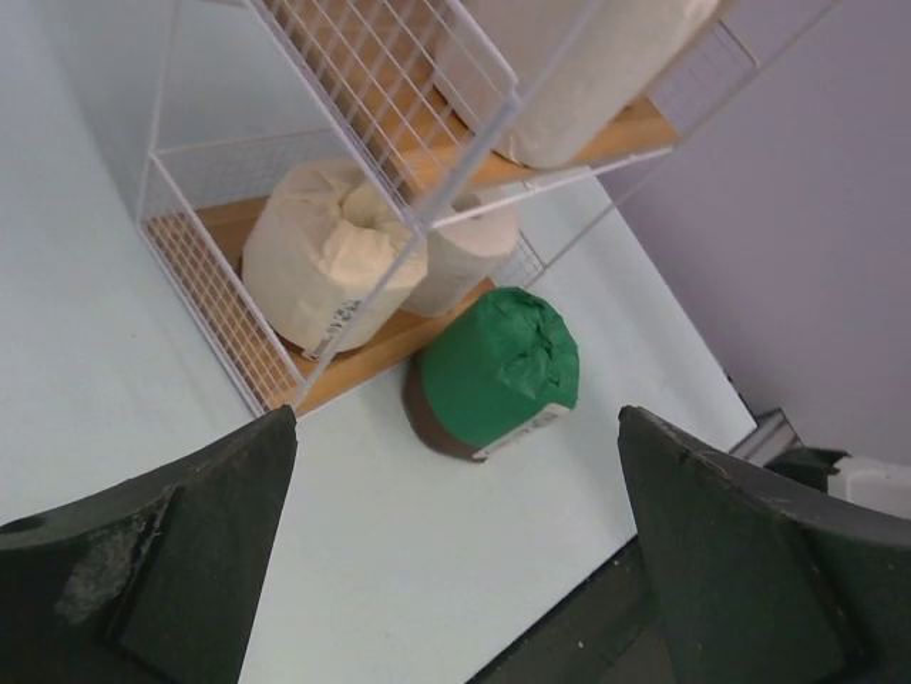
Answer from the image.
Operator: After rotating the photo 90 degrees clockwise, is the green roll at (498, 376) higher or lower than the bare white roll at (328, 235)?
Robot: lower
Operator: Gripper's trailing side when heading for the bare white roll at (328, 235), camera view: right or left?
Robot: right
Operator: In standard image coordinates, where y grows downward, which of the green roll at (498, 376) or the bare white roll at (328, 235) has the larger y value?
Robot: the green roll
